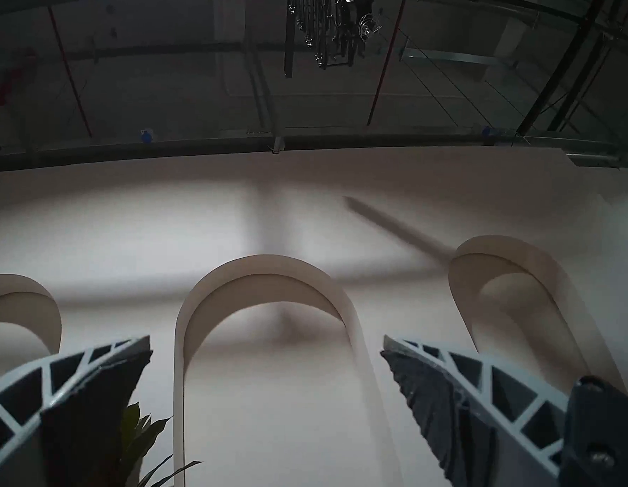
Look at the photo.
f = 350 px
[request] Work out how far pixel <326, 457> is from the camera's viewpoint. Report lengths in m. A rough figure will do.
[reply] 1.34 m
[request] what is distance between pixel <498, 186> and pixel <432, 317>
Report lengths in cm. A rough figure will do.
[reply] 120 cm
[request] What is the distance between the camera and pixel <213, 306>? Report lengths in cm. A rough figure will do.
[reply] 167 cm
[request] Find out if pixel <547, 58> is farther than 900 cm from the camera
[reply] no
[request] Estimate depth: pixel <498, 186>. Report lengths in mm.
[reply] 2282 mm
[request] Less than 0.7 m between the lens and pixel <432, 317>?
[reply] no
